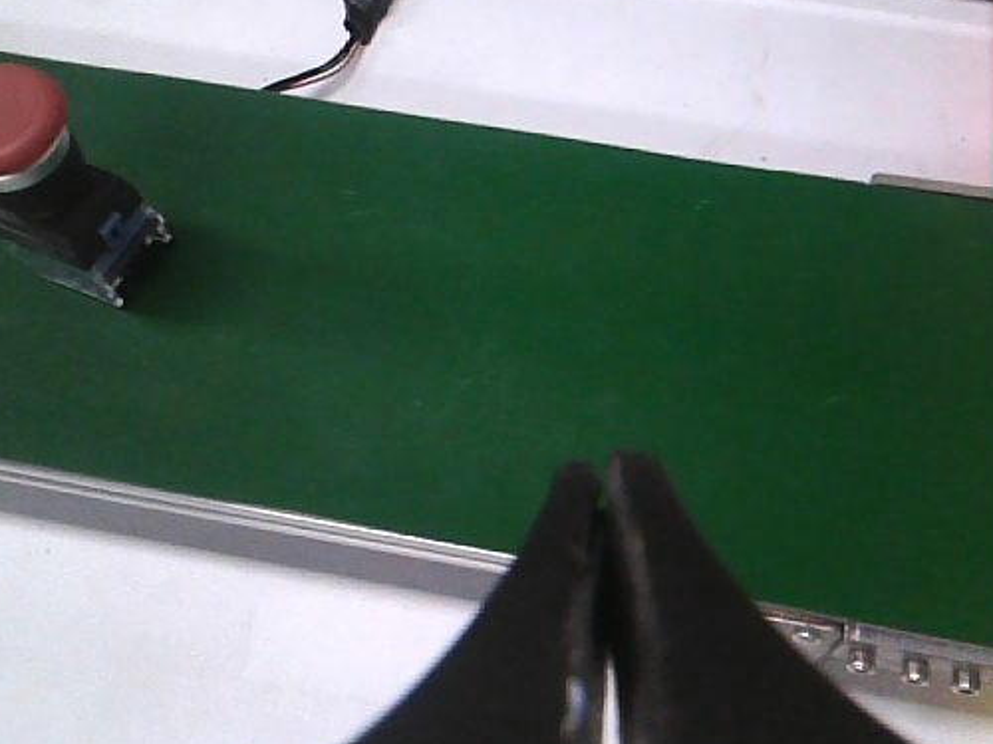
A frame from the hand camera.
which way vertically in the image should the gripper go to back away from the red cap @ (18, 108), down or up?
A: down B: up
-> A
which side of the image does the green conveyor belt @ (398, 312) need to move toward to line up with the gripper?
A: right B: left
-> A
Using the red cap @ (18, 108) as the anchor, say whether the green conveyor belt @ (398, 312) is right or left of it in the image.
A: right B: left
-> A
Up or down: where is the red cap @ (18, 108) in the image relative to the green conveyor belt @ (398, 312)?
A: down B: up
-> B
